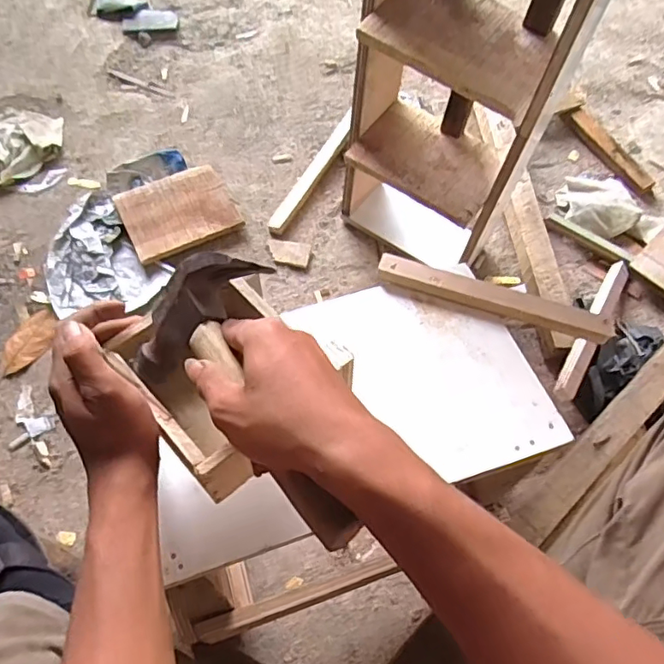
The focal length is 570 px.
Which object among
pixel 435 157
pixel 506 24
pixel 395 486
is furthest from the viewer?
pixel 435 157

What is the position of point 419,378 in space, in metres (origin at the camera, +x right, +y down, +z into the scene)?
(0.089, 0.047, 0.574)

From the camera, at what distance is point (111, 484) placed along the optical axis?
1.181 ft

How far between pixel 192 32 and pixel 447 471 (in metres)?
1.108

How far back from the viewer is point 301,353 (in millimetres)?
320

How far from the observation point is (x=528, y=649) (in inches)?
10.20

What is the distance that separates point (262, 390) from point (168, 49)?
3.648ft

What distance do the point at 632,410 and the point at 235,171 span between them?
2.444ft

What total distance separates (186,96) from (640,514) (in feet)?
3.469

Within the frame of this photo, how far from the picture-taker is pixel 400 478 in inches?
10.84

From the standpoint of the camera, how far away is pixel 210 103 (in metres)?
1.102

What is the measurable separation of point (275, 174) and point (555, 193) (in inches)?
19.86

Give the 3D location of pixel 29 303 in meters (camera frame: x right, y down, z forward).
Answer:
(-0.481, -0.046, 0.903)

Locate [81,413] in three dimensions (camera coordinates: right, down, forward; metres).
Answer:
(-0.162, 0.053, 0.366)

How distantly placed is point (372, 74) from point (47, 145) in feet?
2.113

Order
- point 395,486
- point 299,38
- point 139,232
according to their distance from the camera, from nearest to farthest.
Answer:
point 395,486 → point 139,232 → point 299,38

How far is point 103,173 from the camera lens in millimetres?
1018

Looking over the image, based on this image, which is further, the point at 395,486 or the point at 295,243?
the point at 295,243

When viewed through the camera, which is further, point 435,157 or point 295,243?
point 295,243

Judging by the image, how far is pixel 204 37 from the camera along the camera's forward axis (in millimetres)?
1209

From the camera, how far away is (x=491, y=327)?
0.593 metres

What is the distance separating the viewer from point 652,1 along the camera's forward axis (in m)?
1.252

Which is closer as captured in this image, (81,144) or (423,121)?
(423,121)
